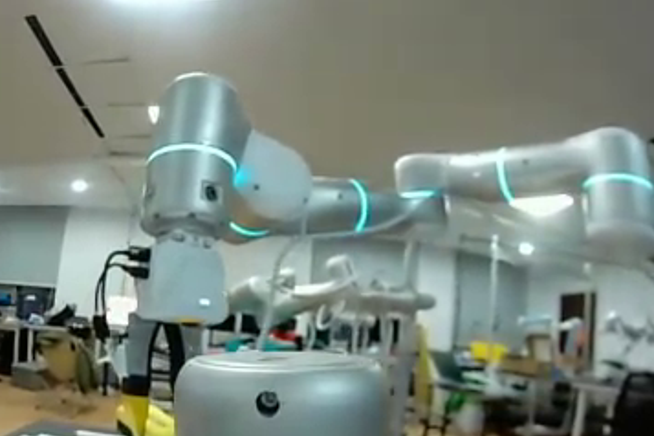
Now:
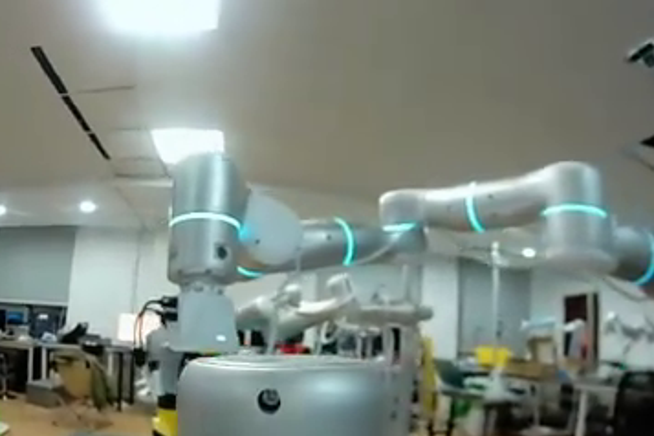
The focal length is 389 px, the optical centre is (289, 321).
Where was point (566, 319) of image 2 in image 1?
[563, 317]
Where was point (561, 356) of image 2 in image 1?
[557, 354]
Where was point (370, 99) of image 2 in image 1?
[375, 81]
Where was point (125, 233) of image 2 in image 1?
[117, 214]
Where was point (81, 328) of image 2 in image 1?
[69, 310]
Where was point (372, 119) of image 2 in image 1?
[376, 102]
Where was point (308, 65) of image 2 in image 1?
[313, 41]
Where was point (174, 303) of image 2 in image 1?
[146, 255]
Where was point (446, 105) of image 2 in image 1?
[453, 90]
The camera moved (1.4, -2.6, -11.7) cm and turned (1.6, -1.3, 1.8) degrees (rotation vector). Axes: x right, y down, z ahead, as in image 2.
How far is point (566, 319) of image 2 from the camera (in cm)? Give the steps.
Same point in image 1: (563, 317)
Lens distortion: too large to triangulate
Depth ~ 446.8 cm
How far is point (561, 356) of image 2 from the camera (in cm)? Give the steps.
Same point in image 1: (557, 354)
Lens distortion: too large to triangulate
Depth ~ 402.3 cm
